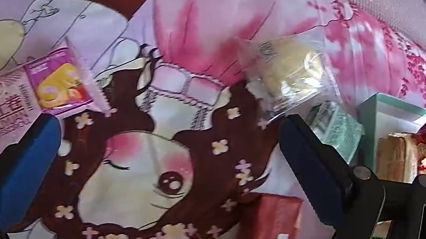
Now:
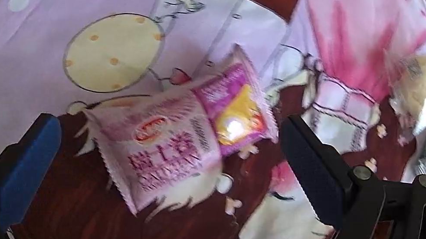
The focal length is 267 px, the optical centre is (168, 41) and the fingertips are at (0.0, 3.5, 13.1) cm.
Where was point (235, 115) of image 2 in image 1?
[53, 85]
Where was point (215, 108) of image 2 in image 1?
[37, 78]
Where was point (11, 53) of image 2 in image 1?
out of view
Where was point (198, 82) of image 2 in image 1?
[30, 61]
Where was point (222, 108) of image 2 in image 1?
[42, 79]
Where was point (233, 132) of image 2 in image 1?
[52, 97]
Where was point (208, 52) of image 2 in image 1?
[54, 44]
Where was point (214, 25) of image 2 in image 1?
[63, 24]
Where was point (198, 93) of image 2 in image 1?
[26, 67]
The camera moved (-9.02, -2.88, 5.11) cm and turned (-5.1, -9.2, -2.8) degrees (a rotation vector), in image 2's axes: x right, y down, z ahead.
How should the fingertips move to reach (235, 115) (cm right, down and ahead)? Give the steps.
Same point in image 1: (53, 85)
Lens distortion: too large to triangulate
Depth by eye ~ 13.8 cm
Right of the camera ~ 3.7 cm
Down from the camera ~ 4.0 cm
From the fingertips = (right, down, depth) - fingertips = (3.7, 4.0, 13.8) - (0.0, 3.5, 13.1) = (3.7, 0.5, 0.7) cm
Is that point where the fingertips would close? maybe
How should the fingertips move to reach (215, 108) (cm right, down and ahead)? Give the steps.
Same point in image 1: (37, 78)
Lens distortion: too large to triangulate
Depth by eye ~ 13.6 cm
Right of the camera = (x - centre x) * depth / focal length = (215 - 168) * 13.6 / 267 = 2.4 cm
Down from the camera = (y - centre y) * depth / focal length = (108 - 41) * 13.6 / 267 = 3.4 cm
From the fingertips = (right, down, depth) - fingertips = (2.4, 3.4, 13.6) - (0.0, 3.5, 13.1) = (2.4, -0.1, 0.5) cm
Is that point where the fingertips would close? maybe
